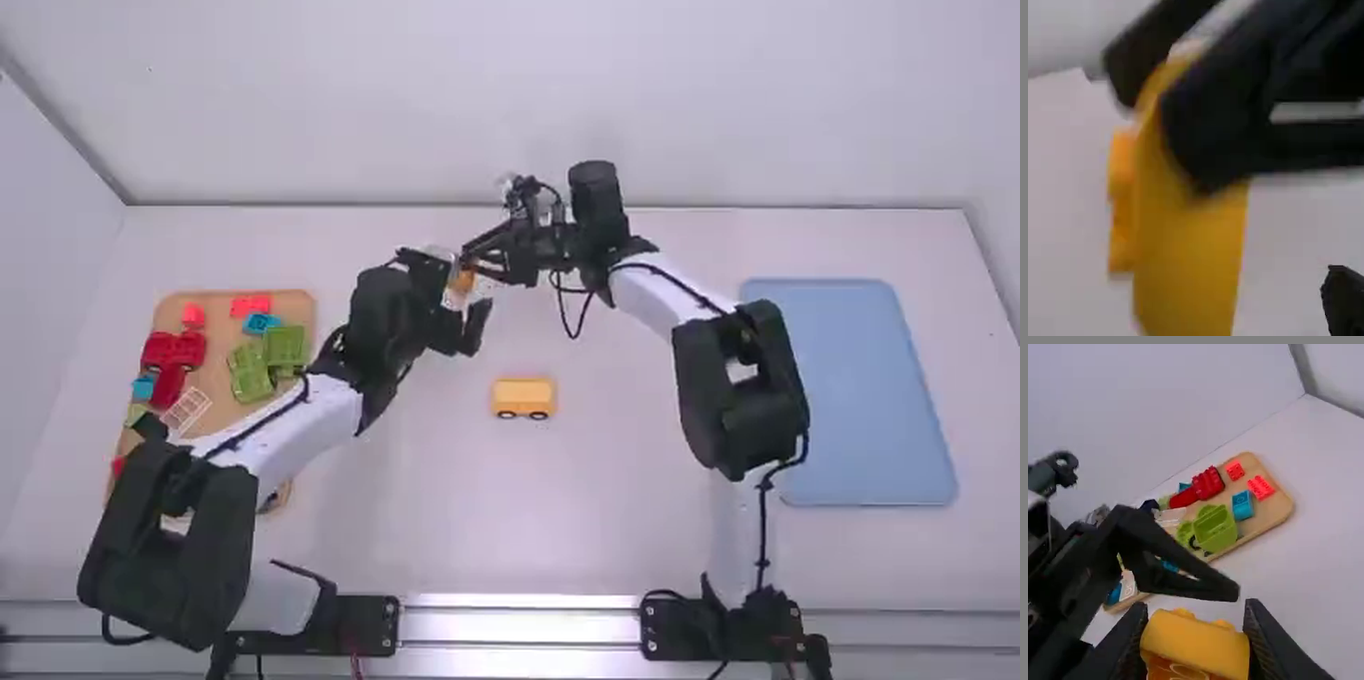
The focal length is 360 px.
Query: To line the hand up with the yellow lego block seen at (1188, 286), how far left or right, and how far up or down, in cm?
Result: Right 0.6 centimetres and up 2.4 centimetres.
